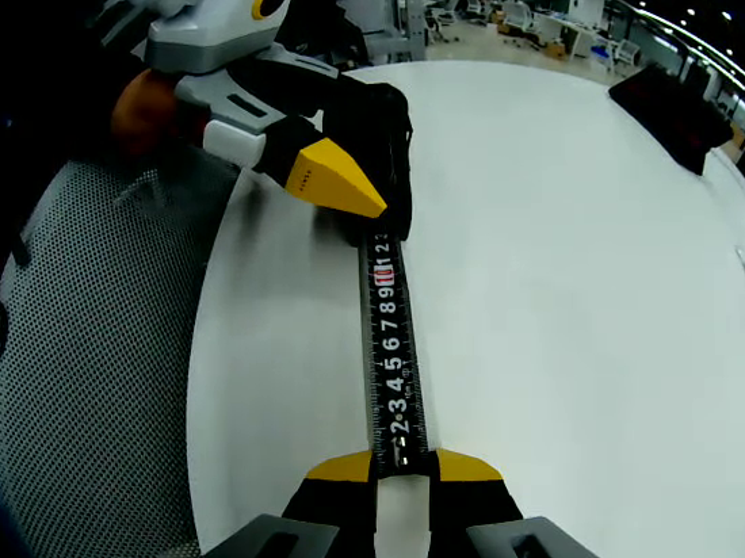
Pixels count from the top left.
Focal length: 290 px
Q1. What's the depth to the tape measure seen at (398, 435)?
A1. 0.108 m.

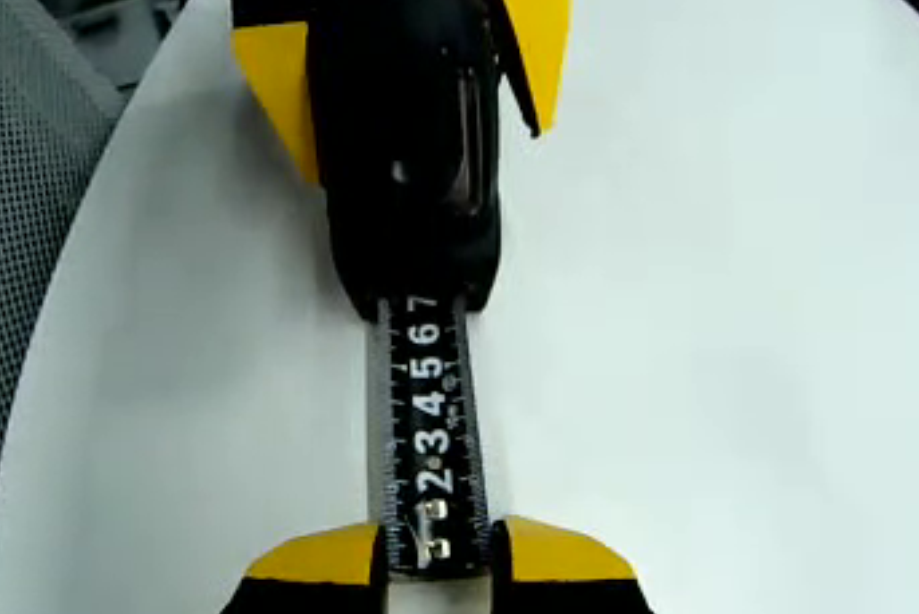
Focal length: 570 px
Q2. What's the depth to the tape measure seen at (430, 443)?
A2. 0.126 m.

